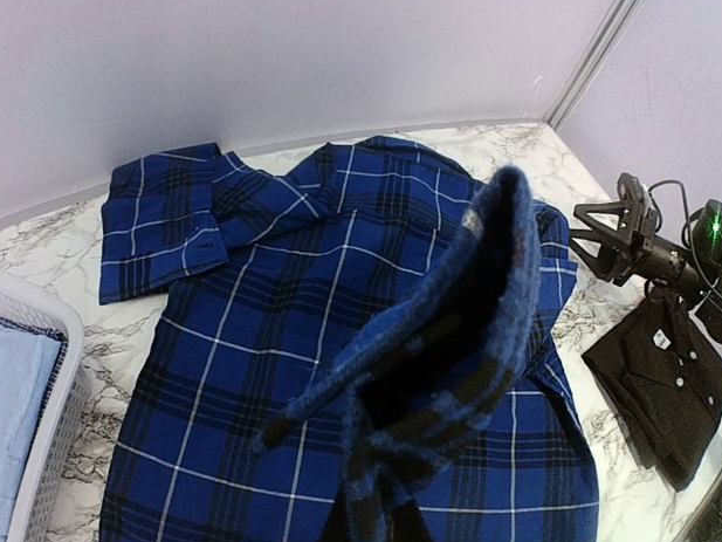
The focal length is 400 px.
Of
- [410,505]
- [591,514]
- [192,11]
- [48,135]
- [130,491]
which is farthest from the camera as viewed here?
[48,135]

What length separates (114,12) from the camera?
0.931ft

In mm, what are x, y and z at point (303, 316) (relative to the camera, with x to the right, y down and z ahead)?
(-55, 43, 373)

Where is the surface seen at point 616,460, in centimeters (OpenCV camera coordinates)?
(30.0, 22.4, 36.1)

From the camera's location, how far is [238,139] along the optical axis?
506 millimetres

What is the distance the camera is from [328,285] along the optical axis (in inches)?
15.34

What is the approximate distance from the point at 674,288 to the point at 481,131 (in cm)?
40.5

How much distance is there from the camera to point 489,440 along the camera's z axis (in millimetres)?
351

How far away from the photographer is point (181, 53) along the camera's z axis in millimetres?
362

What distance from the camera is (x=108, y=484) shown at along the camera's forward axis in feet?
0.838

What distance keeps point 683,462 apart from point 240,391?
0.512m

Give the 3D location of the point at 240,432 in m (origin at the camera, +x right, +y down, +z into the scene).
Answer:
(-0.107, 0.142, 0.318)

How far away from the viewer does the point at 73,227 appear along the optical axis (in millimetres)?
395

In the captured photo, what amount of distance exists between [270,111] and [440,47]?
258 mm

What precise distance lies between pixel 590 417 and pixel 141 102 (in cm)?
64.4

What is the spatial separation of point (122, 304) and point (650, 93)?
85.9 cm

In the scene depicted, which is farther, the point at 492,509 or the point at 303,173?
the point at 303,173

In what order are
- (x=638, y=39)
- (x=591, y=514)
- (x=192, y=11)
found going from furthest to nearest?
1. (x=638, y=39)
2. (x=192, y=11)
3. (x=591, y=514)

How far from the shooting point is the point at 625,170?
626 mm

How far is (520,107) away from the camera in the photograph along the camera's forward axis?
0.682 meters

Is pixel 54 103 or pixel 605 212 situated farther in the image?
pixel 605 212

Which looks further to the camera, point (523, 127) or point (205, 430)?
point (523, 127)

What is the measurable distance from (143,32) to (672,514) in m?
0.840
